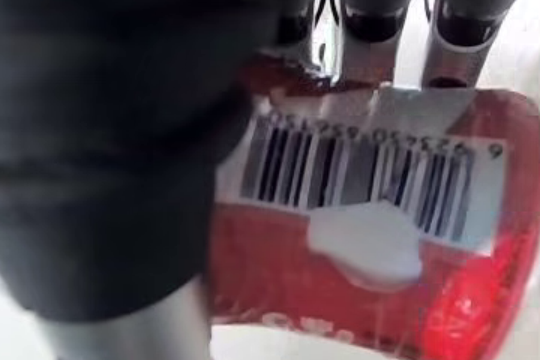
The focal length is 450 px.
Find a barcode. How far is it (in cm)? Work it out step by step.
Location: (303, 165)
Opposite edges: (248, 147), (469, 191)
Size in the image = √((469 - 248)² + (191 - 147)²) = 225 px
Physical size ≈ 4.2 cm
Distance from the camera = focal length × physical size / size in the image = 450 × 4.2 / 225 = 8.4 cm
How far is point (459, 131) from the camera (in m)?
0.087
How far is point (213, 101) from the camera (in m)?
0.061
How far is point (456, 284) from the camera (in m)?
0.083
